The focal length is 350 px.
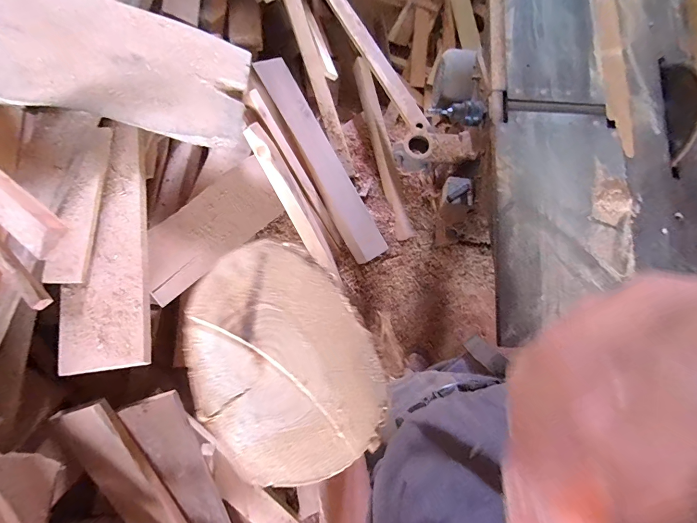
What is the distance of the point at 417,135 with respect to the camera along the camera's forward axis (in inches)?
37.62

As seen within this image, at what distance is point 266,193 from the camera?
114.5 centimetres

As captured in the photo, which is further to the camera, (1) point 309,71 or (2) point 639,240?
(1) point 309,71

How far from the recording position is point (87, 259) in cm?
88.8

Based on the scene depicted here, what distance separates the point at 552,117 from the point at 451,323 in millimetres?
748

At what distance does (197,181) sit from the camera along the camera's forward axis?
3.686ft

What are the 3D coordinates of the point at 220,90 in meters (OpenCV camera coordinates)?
(-0.344, -0.462, 0.954)

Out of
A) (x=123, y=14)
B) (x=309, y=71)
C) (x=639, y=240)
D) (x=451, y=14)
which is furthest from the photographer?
(x=451, y=14)

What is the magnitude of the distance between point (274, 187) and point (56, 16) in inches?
24.94

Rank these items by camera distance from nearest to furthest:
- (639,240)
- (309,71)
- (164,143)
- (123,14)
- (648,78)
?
(639,240) < (648,78) < (123,14) < (164,143) < (309,71)

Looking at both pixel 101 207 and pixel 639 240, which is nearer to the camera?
pixel 639 240

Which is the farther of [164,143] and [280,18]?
[280,18]

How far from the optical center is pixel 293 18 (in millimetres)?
1289

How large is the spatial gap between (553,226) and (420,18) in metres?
1.352

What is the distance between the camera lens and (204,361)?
165mm

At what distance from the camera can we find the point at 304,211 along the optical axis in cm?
112.4

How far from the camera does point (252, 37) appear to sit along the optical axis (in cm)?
130.9

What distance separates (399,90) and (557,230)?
2.496 ft

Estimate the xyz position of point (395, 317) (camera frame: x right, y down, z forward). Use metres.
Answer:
(0.178, 0.210, 1.326)

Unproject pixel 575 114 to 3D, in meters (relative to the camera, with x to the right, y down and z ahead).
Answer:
(0.475, -0.307, 0.739)

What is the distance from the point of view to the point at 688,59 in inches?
29.21

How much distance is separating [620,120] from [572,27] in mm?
242

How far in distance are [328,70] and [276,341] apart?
1323 millimetres
